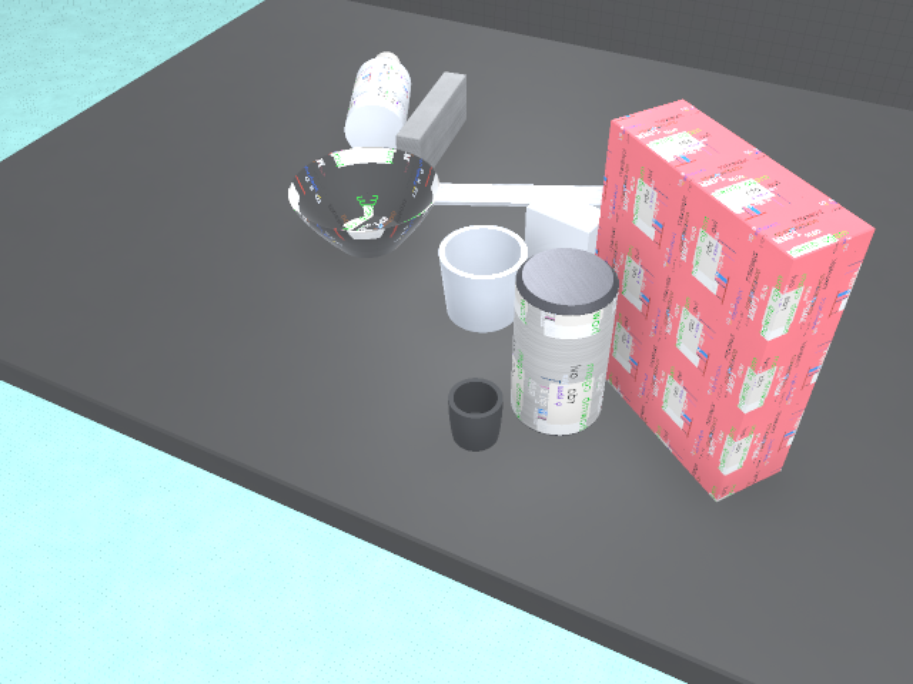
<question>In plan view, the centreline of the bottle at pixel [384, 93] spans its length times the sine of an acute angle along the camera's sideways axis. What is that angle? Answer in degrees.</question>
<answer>2</answer>
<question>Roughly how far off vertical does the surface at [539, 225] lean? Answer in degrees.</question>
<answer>0</answer>
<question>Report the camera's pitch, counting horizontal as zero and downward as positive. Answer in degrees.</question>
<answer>43</answer>
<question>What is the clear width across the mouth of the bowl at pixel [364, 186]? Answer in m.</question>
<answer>0.129</answer>
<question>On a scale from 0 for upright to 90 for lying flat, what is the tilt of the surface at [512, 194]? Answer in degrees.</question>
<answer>90</answer>
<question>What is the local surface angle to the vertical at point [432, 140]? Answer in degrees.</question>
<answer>0</answer>
